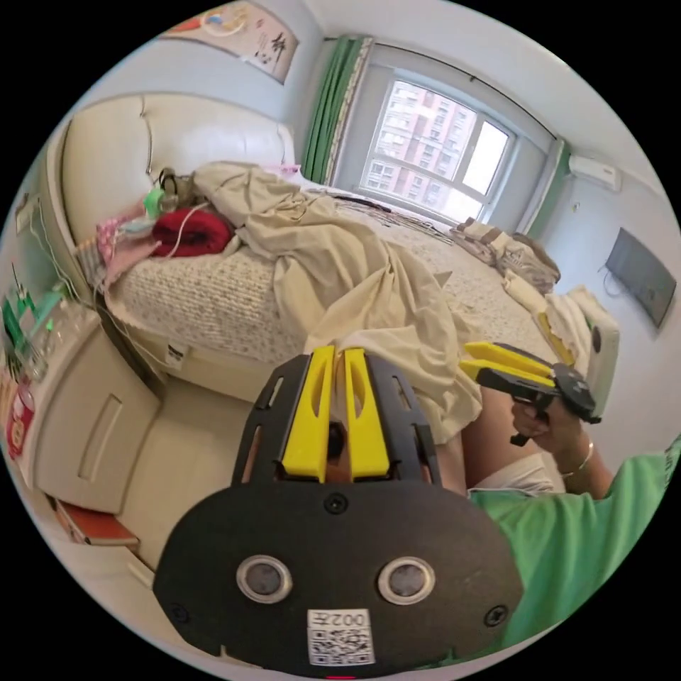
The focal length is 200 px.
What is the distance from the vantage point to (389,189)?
7.057 ft

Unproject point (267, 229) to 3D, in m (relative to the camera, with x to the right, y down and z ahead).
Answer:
(-0.167, -0.257, 0.372)

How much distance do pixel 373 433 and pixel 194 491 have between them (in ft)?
2.78

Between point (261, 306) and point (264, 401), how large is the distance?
303 millimetres

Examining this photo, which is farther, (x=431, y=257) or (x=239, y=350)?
(x=431, y=257)

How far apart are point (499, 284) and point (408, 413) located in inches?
45.10

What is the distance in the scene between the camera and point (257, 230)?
0.36 m

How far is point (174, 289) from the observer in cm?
30.7

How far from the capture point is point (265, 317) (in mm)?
348

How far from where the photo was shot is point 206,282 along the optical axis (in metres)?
0.32

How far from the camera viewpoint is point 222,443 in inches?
25.33

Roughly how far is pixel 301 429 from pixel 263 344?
1.127ft

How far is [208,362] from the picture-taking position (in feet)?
1.56

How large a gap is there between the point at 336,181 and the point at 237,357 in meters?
2.64

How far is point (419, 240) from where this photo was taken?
91.4 cm

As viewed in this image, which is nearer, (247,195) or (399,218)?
(247,195)

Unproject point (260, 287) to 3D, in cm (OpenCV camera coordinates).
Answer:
(-15.5, -11.2, 34.4)

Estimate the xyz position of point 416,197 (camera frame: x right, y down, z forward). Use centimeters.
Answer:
(98.8, -205.9, 218.5)

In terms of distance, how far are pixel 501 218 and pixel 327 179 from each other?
247.8cm

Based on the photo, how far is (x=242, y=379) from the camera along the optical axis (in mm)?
539

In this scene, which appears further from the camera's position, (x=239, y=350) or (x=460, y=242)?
(x=460, y=242)

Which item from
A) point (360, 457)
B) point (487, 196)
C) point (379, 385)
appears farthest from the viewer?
point (487, 196)

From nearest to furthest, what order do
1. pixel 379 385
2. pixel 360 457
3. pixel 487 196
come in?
pixel 360 457 → pixel 379 385 → pixel 487 196
